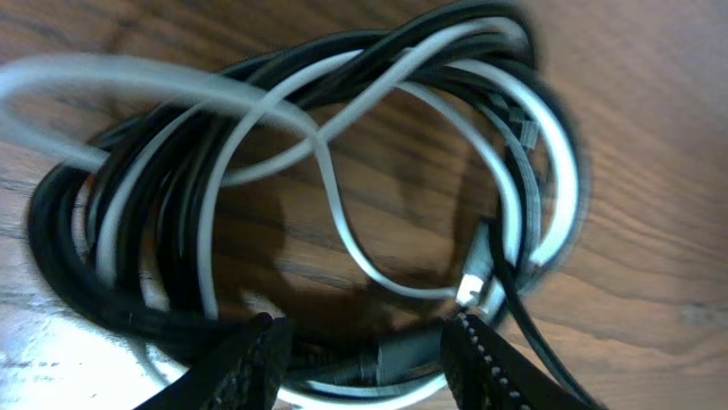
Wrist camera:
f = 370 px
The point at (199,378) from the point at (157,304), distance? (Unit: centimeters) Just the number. 4.7
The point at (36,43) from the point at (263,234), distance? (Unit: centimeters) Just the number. 6.6
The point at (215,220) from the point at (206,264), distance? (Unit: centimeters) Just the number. 1.4
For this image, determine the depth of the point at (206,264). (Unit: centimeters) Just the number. 9.3
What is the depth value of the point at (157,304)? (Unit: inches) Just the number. 3.9
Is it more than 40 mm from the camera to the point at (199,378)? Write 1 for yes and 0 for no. 1
